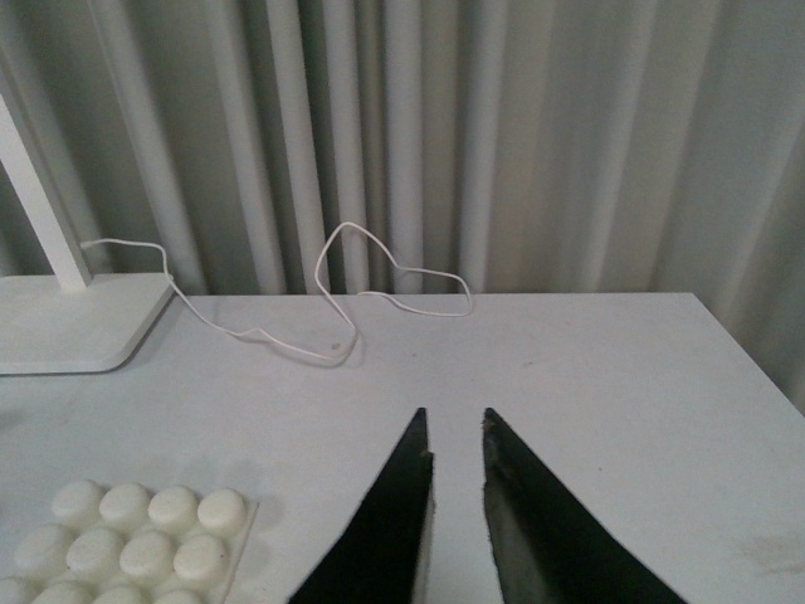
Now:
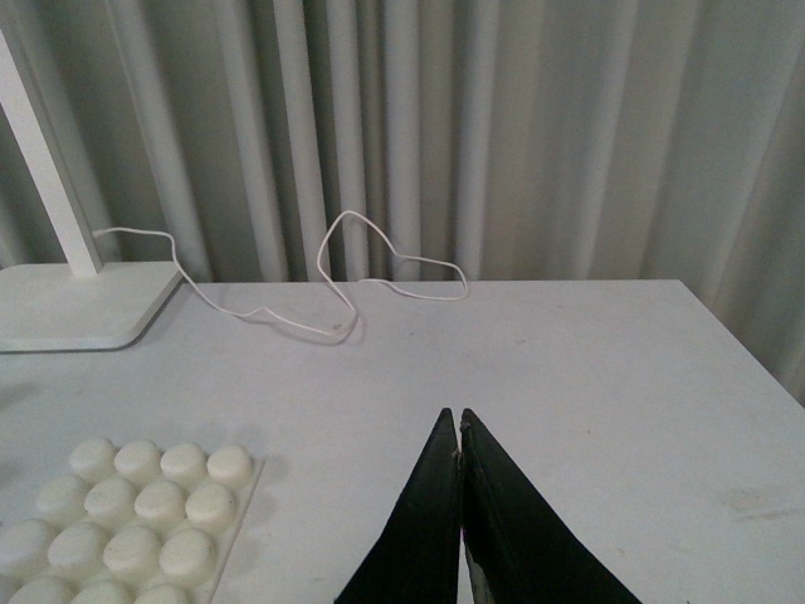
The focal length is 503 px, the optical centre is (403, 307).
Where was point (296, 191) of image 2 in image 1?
[292, 201]
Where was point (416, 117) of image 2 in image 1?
[419, 125]
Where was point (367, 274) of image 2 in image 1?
[367, 286]
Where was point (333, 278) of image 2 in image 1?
[332, 291]
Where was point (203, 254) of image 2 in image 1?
[196, 265]
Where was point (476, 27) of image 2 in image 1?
[482, 29]
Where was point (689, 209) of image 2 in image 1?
[704, 219]
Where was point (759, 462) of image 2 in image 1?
[781, 505]
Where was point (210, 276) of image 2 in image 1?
[204, 288]
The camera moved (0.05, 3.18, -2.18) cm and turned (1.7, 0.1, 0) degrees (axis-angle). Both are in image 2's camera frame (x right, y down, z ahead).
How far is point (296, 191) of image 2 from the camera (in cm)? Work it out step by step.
In image 1: (292, 201)
Lens distortion: small
With the camera's turn undone = (292, 201) rotated by (-1.7, -0.1, 0) degrees = (292, 216)
Parallax in y = 216 - 191 = 25 px
Pixels from centre = 216 - 307 = -91 px
Depth = (focal length * move down - pixels from centre * move ahead) / parallax = (503 * 3.18 - (-91) * (-2.18)) / 25 = (1599.54 - 198.38) / 25 = 1401.16 / 25 = 56.0 cm
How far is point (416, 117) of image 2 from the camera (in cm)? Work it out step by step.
In image 1: (419, 125)
Lens distortion: small
With the camera's turn undone = (419, 125) rotated by (-1.7, -0.1, 0) degrees = (418, 142)
Parallax in y = 142 - 117 = 25 px
Pixels from centre = 142 - 307 = -165 px
Depth = (focal length * move down - pixels from centre * move ahead) / parallax = (503 * 3.18 - (-165) * (-2.18)) / 25 = (1599.54 - 359.7) / 25 = 1239.84 / 25 = 49.6 cm
